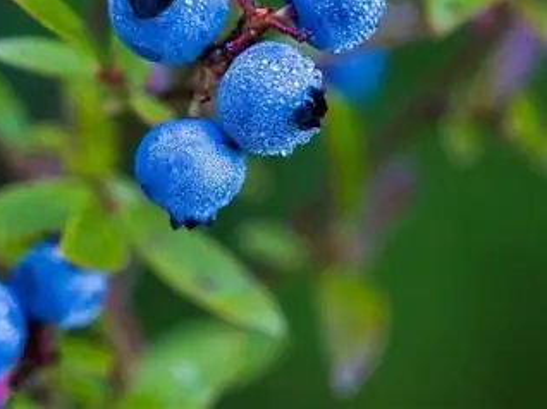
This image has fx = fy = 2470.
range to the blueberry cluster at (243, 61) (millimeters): 188
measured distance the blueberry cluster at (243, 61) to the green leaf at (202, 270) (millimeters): 44
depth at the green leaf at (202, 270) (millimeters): 228
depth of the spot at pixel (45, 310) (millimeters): 212
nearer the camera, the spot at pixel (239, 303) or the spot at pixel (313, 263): spot at pixel (239, 303)
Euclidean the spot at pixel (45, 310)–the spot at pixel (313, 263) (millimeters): 62
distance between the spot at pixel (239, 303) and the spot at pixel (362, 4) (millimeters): 45
